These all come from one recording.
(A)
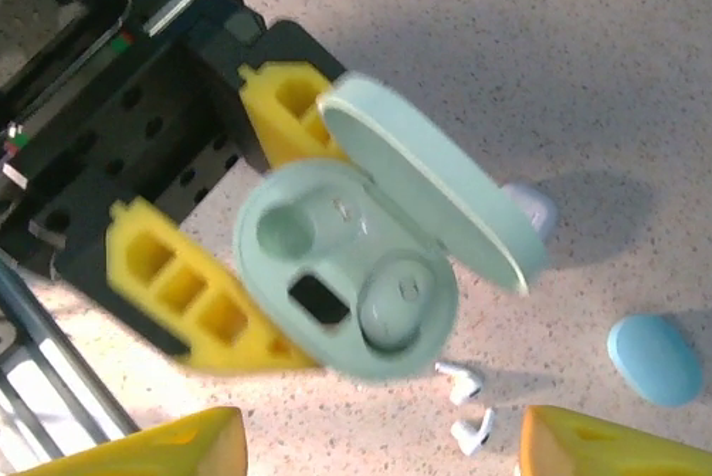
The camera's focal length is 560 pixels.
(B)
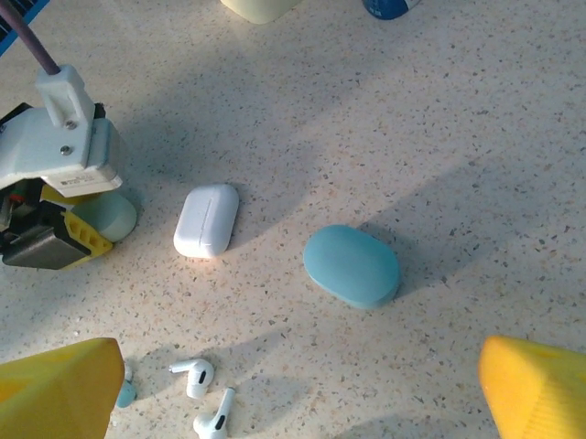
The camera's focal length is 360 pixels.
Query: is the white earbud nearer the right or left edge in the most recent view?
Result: Left.
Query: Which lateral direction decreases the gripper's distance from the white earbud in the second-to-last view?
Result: Right.
